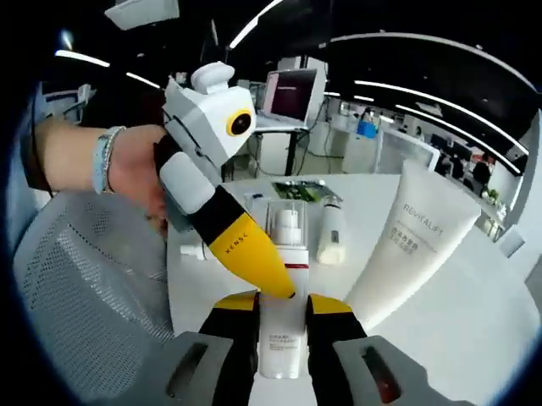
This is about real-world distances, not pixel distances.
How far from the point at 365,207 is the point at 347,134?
319.7cm

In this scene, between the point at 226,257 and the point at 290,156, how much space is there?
84.3 cm

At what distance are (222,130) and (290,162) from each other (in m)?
0.785

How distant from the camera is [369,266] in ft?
0.413

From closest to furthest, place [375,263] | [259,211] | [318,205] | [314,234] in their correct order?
1. [375,263]
2. [314,234]
3. [259,211]
4. [318,205]

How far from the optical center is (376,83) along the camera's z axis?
368.4cm

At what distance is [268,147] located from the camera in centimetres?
187.4

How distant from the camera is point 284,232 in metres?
0.104

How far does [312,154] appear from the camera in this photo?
12.105 feet

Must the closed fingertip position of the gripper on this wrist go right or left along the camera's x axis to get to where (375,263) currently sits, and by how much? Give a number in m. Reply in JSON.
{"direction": "right", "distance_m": 0.060}

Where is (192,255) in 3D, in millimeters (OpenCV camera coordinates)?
(-132, 66, 237)

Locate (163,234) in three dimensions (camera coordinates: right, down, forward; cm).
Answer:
(-20.1, 3.9, 25.5)

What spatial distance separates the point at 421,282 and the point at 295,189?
391mm

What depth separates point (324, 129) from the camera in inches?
128.20

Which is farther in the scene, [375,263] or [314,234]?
[314,234]

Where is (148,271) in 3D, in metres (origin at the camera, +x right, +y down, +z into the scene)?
(-0.181, 0.082, 0.183)

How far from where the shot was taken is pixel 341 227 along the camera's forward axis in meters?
0.283

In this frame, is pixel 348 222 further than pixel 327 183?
No

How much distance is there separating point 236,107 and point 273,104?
0.733 metres

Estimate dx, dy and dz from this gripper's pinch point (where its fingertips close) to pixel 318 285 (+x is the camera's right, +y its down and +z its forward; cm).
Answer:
(3.9, 4.6, 10.0)

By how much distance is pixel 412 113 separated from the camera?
379.3 cm

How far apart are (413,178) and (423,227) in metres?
0.031

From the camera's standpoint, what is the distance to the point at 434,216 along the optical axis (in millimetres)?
78

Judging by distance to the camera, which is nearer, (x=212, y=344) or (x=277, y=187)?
(x=212, y=344)

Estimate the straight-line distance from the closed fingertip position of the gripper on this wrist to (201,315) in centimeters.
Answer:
12.6

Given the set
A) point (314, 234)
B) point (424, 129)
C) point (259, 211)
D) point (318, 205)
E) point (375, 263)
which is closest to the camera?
point (375, 263)

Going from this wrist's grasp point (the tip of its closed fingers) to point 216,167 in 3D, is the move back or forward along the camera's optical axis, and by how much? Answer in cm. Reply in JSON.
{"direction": "forward", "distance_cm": 3.3}
